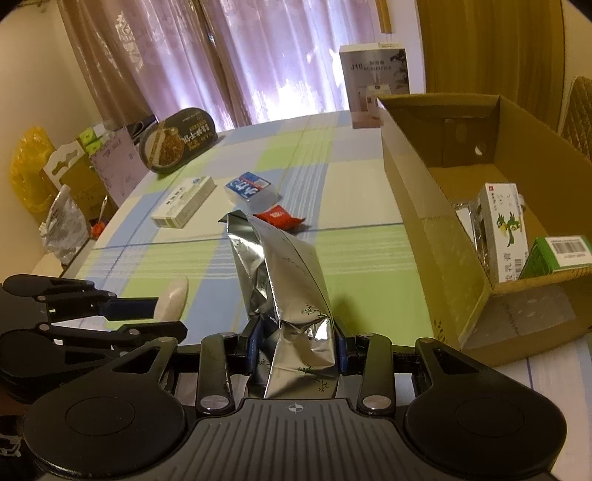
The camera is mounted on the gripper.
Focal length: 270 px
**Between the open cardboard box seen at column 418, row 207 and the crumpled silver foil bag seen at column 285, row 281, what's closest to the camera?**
the crumpled silver foil bag

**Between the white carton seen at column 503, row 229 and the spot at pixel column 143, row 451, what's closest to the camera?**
the spot at pixel column 143, row 451

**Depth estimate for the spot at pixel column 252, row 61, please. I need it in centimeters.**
123.4 centimeters

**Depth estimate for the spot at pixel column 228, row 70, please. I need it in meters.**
1.232 meters

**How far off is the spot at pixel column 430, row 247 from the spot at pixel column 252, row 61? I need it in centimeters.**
150.0 centimeters

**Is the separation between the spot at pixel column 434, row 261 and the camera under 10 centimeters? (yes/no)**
no

